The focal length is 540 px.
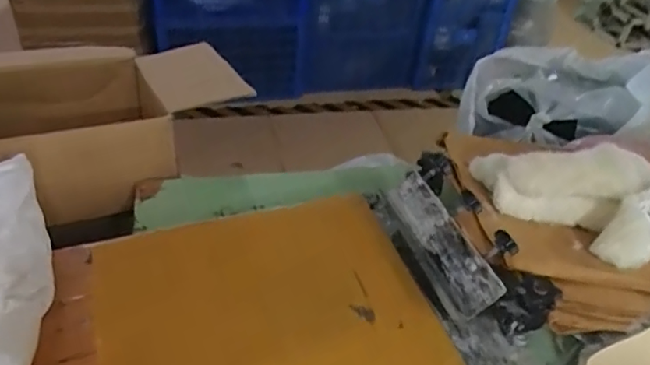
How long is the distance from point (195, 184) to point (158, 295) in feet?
0.906

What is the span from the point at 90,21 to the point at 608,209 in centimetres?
189.9

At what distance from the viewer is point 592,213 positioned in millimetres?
801

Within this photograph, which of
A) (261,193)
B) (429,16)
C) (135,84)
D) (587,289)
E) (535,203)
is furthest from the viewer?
(429,16)

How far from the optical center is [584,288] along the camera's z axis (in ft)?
2.195

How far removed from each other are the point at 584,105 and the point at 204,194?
0.845 meters

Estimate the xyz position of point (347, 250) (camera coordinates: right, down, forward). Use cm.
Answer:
(3.3, 9.6, 76.3)

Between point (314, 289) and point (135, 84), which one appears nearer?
point (314, 289)

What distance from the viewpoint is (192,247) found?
74.5 cm

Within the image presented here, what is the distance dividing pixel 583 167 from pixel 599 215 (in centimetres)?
8.7

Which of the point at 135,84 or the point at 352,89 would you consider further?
the point at 352,89

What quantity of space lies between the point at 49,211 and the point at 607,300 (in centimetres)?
83.2

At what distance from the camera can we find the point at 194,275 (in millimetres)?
705

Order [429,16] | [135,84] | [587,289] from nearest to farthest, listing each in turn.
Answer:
[587,289]
[135,84]
[429,16]

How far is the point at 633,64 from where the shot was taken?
1226 mm

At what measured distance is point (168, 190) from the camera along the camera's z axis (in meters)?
0.909

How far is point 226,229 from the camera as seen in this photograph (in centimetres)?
77.3

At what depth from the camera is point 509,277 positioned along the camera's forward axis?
0.669 metres

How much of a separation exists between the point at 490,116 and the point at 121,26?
1452 millimetres

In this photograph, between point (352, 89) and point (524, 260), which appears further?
point (352, 89)

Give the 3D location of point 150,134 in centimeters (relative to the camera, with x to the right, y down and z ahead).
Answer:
(-29.3, -8.1, 91.0)

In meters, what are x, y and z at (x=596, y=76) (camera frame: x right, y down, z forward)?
(0.694, -0.271, 1.363)

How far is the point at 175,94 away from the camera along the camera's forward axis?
49.95 inches
